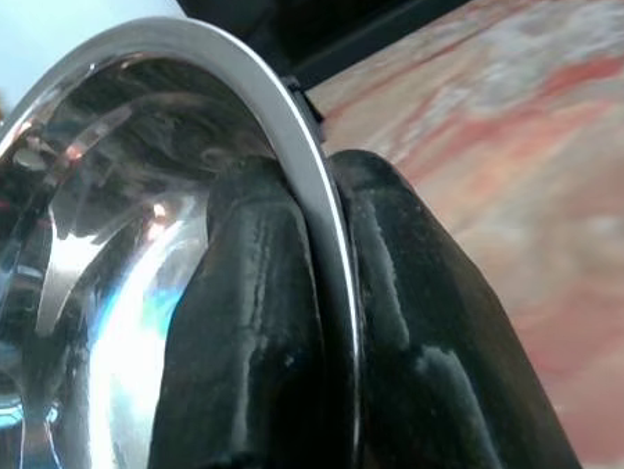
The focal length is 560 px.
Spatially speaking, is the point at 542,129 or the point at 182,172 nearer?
the point at 182,172

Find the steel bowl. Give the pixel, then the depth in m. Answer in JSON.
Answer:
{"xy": [40, 344], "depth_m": 0.166}

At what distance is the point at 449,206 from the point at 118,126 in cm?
23.9

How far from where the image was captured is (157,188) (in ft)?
0.52

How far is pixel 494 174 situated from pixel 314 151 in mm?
289

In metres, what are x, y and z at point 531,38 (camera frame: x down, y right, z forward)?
(-0.165, 0.184, 0.471)

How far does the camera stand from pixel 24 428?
0.16m

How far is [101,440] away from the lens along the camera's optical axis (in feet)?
0.51

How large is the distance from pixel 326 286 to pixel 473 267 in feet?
0.06

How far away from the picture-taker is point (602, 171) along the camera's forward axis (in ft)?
0.96

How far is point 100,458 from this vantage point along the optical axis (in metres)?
0.16

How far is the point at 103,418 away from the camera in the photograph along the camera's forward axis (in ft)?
0.52

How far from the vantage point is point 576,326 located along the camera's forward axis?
23.2cm

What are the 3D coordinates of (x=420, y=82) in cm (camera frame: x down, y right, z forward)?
(-14.4, 10.3, 53.0)

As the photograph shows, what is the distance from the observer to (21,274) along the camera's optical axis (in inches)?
6.57

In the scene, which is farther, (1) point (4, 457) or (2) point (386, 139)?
(2) point (386, 139)

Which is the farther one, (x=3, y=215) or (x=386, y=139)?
(x=386, y=139)

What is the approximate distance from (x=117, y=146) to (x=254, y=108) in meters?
0.08
